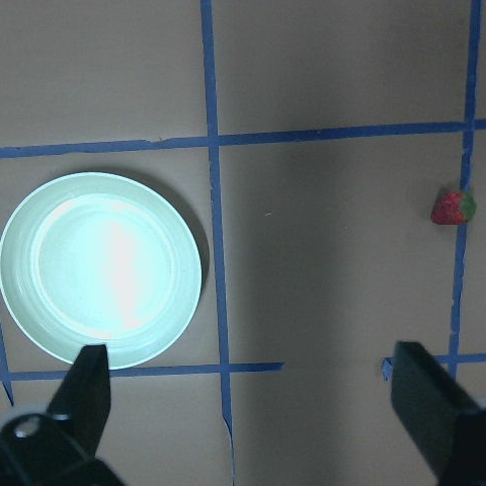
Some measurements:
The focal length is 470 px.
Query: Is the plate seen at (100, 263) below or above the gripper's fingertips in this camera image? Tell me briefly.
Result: The plate seen at (100, 263) appears above the gripper's fingertips in the camera image.
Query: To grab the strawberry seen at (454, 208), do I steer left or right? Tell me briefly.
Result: The strawberry seen at (454, 208) lies to the gripper's right.
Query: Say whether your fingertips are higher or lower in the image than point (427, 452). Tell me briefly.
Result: In the image, the fingertips appear higher than point (427, 452).
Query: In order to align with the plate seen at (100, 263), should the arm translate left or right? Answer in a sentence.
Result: Aligning the TCP with the plate seen at (100, 263) requires a shift to the left.
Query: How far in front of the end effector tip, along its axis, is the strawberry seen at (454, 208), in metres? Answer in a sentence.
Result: The gripper's remaining advance to be level with the strawberry seen at (454, 208) is 0.280 metres.
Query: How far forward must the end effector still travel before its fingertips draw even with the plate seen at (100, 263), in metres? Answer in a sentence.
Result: The remaining forward travel before the fingers are even with the plate seen at (100, 263) is 0.306 metres.
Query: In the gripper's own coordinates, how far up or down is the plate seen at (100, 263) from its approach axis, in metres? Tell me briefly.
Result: You'd move 0.048 metres down.
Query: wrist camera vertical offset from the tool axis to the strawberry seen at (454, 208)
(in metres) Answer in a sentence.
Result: In the gripper's own frame, the strawberry seen at (454, 208)'s up/down displacement from the approach line is 0.012 metres up.
